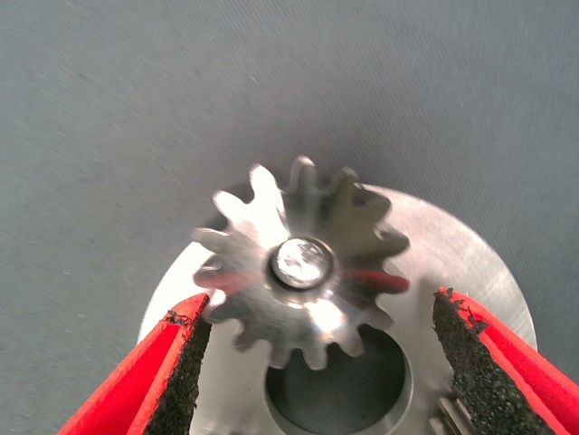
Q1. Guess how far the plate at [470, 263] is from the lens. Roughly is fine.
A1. 0.11 metres

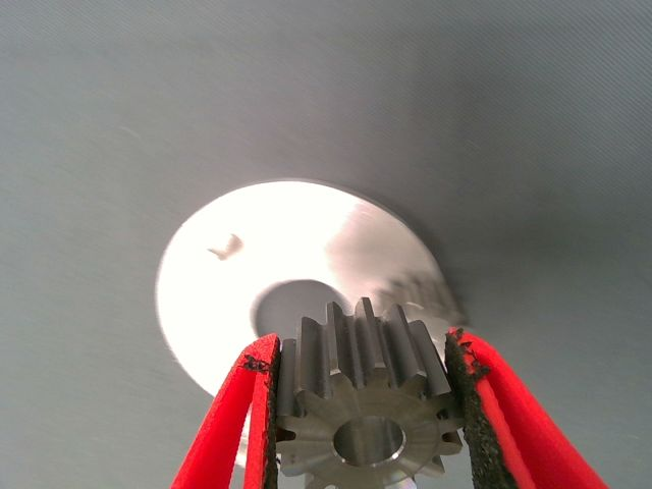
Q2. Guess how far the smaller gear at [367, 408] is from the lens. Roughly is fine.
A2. 0.08 metres

